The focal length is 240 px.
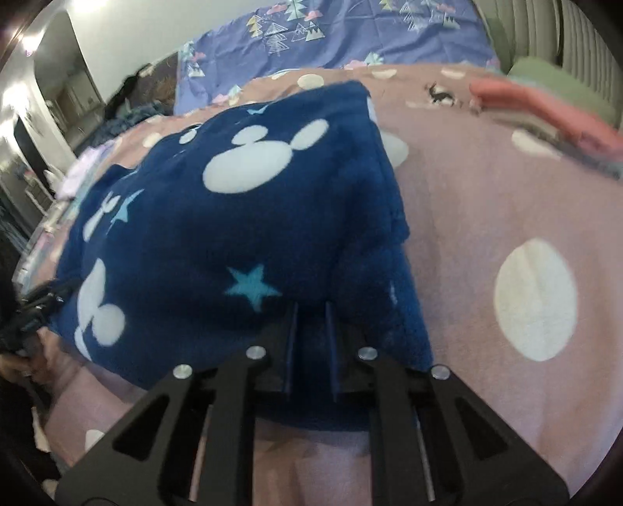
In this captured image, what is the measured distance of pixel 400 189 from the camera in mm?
169

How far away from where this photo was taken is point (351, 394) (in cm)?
6.2

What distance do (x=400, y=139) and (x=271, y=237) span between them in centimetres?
17.8

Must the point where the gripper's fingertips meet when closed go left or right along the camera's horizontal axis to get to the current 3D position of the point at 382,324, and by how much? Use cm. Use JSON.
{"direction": "right", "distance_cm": 2.7}

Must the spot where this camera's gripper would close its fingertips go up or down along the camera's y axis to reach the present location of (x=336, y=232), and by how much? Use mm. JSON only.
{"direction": "up", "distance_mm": 44}

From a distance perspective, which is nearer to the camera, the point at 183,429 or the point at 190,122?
the point at 183,429

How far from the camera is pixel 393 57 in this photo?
670 mm

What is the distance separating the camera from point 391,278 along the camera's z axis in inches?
3.72

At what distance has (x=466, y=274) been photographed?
123mm

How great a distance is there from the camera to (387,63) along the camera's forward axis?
2.242 ft

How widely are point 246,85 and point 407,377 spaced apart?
864 millimetres

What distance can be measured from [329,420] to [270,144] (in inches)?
6.78

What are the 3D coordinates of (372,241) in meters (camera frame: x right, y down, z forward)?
(0.027, -0.003, 0.106)

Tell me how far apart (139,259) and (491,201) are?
25.2 centimetres

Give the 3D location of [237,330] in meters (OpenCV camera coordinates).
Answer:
(-0.036, 0.040, 0.107)

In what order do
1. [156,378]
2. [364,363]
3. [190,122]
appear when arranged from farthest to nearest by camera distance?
1. [190,122]
2. [156,378]
3. [364,363]

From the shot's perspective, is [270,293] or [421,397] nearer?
[421,397]

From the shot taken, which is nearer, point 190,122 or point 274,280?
point 274,280

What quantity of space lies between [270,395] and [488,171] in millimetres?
221

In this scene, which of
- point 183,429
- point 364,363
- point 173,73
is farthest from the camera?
point 173,73

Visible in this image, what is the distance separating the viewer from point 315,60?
0.752 m

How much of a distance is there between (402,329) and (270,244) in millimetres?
74

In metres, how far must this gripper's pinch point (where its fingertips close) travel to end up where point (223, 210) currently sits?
0.079

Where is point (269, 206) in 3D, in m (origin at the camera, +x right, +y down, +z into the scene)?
(-0.023, -0.023, 0.129)

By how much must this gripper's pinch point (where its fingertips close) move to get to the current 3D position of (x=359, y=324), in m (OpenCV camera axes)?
(0.019, -0.004, -0.033)

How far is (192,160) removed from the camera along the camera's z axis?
18.0 centimetres

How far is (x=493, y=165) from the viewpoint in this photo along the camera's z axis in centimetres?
16.1
